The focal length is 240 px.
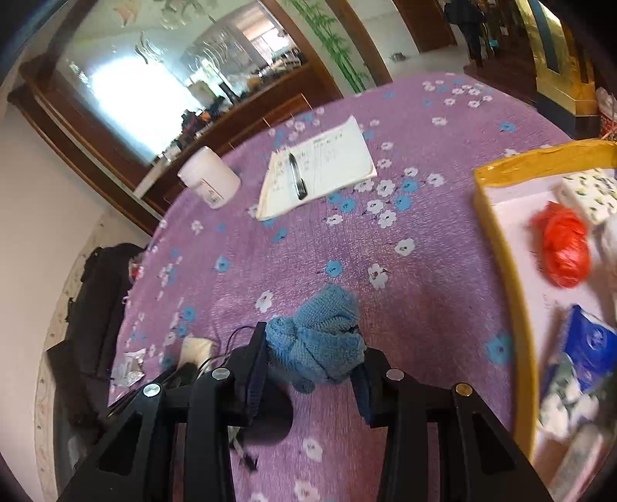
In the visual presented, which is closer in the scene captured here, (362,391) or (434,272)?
(362,391)

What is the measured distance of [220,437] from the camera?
4.8 centimetres

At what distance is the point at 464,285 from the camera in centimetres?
14.4

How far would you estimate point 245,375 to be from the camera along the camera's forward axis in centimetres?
7.5

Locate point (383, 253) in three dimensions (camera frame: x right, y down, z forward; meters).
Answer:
(0.068, -0.011, 0.196)

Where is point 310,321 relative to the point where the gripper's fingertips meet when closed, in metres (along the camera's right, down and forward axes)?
(0.001, -0.014, -0.033)

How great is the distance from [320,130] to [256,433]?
1.507ft

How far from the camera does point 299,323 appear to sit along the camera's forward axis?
9.8 cm

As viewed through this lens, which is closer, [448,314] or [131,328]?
[448,314]

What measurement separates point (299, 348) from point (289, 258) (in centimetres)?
17.2

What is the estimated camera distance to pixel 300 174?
339 mm

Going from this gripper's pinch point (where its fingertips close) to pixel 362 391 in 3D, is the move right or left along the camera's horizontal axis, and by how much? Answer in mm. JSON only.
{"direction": "right", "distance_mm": 20}

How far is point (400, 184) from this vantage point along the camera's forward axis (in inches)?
9.07

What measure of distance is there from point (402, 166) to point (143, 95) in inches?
58.53

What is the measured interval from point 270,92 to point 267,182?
75.4 cm

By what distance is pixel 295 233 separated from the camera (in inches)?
10.71

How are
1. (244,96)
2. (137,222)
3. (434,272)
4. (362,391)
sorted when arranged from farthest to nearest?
1. (137,222)
2. (244,96)
3. (434,272)
4. (362,391)

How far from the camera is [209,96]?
36.14 inches

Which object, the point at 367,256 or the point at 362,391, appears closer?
the point at 362,391

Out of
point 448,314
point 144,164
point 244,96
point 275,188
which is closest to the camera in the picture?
point 448,314

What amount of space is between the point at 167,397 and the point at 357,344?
7.3 centimetres

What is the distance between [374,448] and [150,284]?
0.513 meters

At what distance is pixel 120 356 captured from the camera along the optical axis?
14.56 inches

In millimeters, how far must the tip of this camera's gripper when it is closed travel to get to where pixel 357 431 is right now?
83

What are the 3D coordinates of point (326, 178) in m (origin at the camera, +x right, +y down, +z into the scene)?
(0.028, -0.116, 0.297)

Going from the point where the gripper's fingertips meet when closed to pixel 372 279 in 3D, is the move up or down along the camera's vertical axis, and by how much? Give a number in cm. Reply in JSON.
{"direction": "up", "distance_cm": 2.6}

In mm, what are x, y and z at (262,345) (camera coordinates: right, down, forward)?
(-18, 33, 94)
